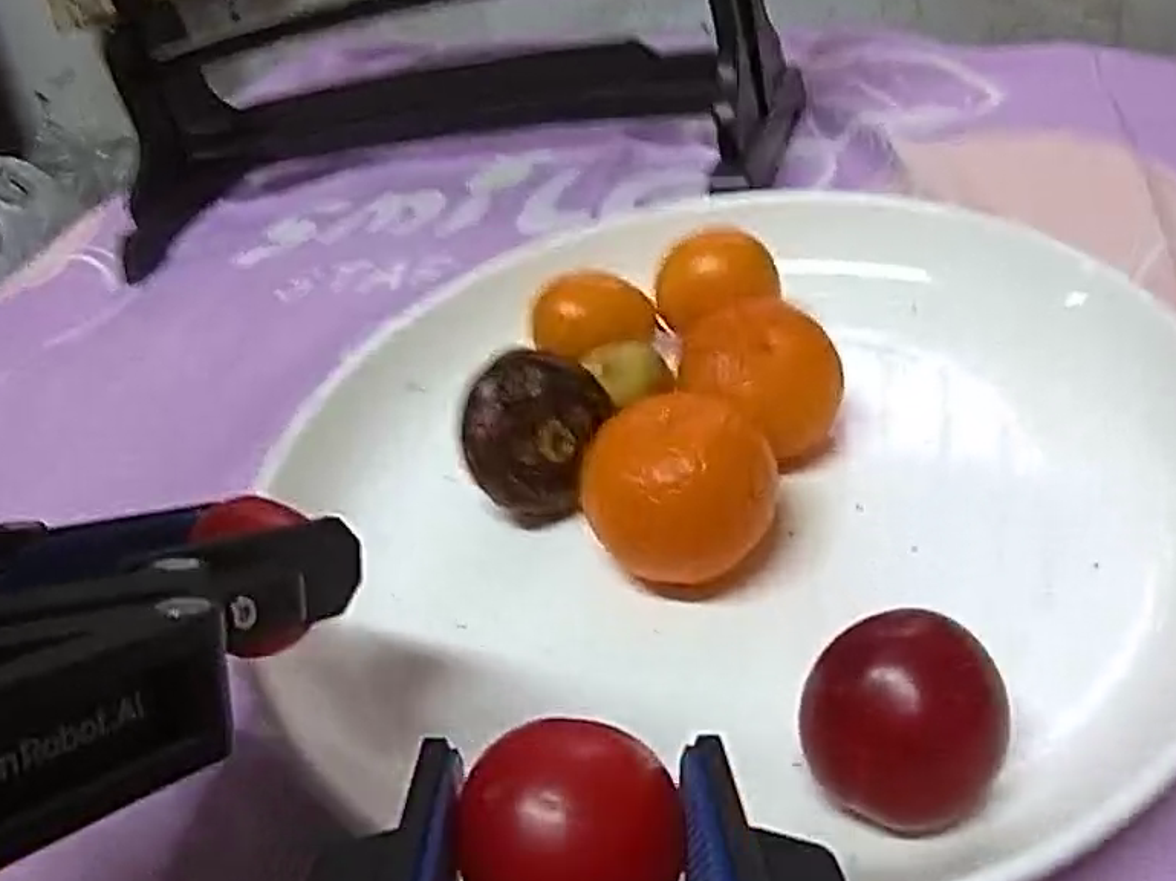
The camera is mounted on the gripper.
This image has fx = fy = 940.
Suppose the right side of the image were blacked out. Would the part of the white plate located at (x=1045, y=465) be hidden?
Yes.
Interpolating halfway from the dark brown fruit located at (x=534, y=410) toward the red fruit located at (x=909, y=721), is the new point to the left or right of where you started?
Right.
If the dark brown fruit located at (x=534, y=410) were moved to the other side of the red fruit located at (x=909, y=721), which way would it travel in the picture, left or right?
Right.
